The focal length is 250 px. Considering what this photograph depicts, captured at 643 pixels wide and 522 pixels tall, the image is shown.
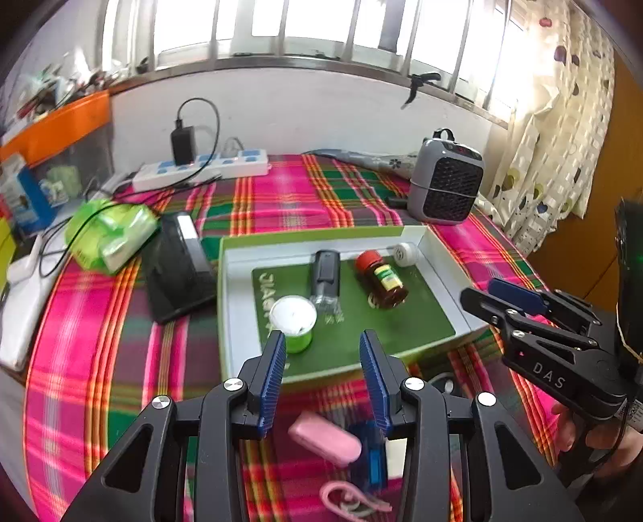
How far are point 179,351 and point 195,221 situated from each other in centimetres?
18.3

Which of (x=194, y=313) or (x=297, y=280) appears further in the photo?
(x=297, y=280)

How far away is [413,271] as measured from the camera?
0.904 ft

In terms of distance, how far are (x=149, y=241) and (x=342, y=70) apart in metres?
0.48

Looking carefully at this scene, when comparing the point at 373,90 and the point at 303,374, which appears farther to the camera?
the point at 373,90

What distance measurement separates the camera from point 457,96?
0.43m

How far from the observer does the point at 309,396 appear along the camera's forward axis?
0.17 m

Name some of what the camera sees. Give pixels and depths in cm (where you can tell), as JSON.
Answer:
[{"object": "small white jar", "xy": [406, 254], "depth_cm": 26.1}, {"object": "white lid", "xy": [293, 317], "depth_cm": 17.8}, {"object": "green packet", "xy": [113, 233], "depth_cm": 19.5}, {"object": "red cap", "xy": [368, 259], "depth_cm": 23.8}, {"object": "black cap", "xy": [326, 281], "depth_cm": 21.9}, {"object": "pink clip", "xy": [350, 502]}]

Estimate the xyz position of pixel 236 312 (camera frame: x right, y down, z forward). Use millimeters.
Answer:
(-74, 35, 210)

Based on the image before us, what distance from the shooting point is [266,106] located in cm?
41.7

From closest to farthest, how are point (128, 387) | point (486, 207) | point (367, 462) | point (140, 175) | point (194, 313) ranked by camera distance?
point (367, 462) → point (128, 387) → point (194, 313) → point (140, 175) → point (486, 207)

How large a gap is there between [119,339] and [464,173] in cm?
46.0

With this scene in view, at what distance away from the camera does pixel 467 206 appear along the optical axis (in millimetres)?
329

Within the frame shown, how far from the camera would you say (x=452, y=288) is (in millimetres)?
253

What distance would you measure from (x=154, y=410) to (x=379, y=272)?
0.668 ft

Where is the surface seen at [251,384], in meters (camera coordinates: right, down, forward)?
(-0.024, 0.038, 0.077)

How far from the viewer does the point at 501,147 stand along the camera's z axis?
540 millimetres

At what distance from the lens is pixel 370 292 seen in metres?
0.24
